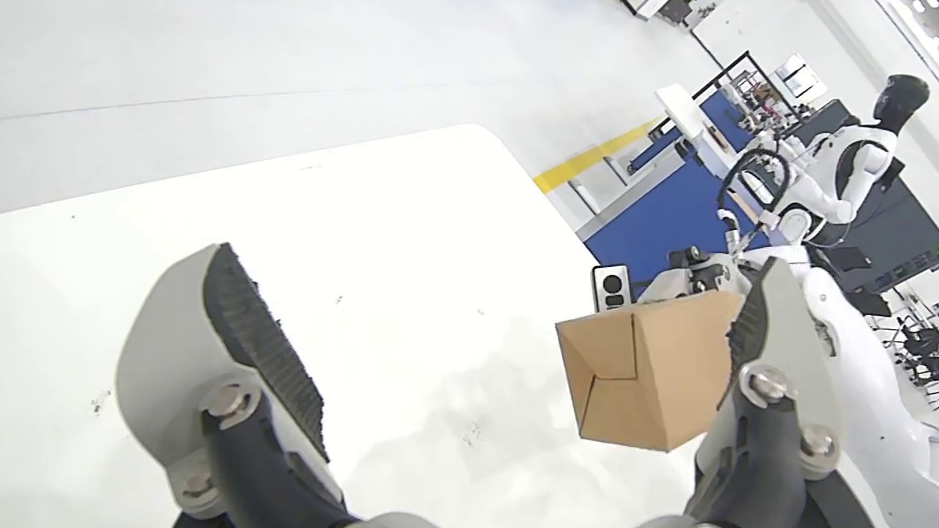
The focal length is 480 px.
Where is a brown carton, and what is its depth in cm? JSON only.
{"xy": [645, 368], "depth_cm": 27.3}
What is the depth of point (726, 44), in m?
6.53
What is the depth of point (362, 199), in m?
0.50
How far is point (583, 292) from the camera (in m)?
0.70
